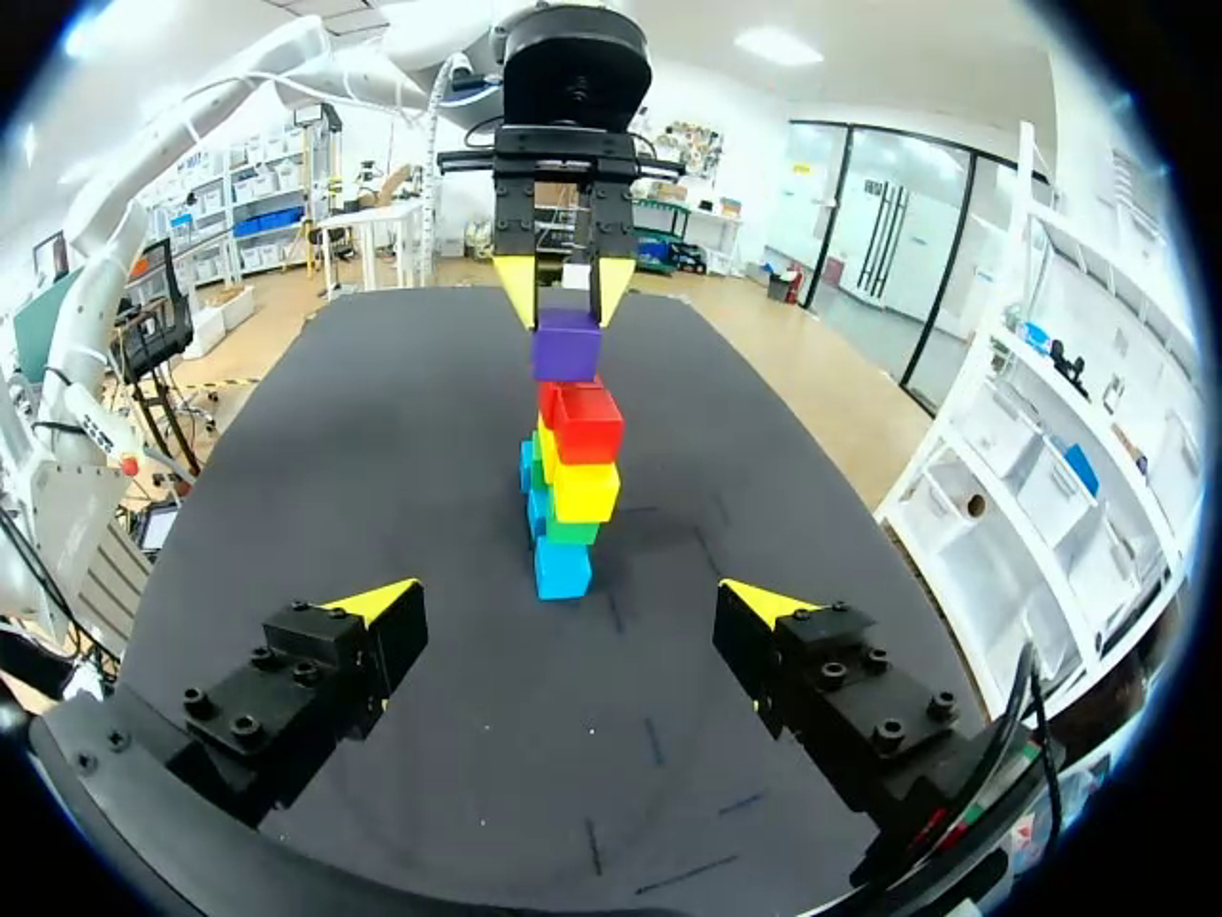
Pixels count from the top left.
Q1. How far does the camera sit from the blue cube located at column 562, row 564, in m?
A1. Somewhere near 0.236 m.

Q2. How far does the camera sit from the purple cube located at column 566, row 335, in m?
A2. Somewhere near 0.187 m.

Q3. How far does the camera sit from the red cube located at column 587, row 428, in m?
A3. Somewhere near 0.201 m.

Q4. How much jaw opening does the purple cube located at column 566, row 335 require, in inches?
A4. Something like 1.2 in.

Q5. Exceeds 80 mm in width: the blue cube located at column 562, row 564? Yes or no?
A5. no

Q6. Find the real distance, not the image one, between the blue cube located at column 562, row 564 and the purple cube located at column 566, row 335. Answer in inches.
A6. It comes to 5.2 in.

